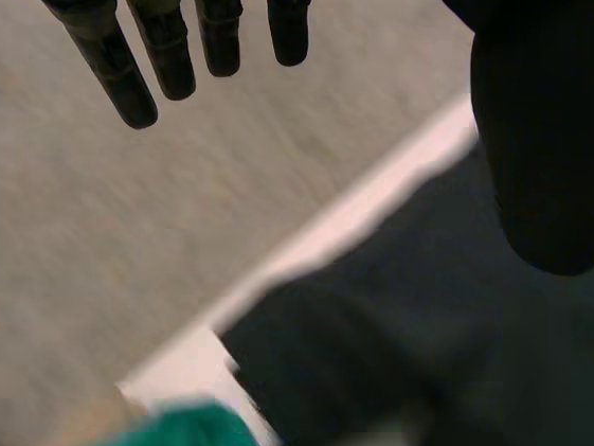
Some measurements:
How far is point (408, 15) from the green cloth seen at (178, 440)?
Somewhere around 27.1 inches.
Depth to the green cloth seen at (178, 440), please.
It's about 10.3 inches away.
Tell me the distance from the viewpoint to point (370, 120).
The camera is 27.0 inches from point (370, 120).
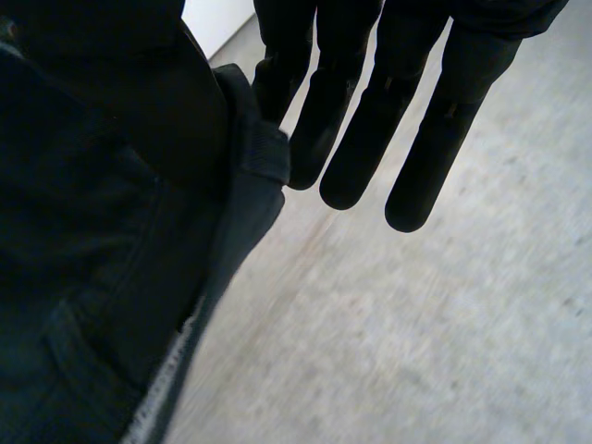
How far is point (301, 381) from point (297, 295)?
Somewhere around 6.3 inches.
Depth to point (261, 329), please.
It's about 28.4 inches away.
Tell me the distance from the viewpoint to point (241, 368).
The camera is 27.5 inches from point (241, 368).
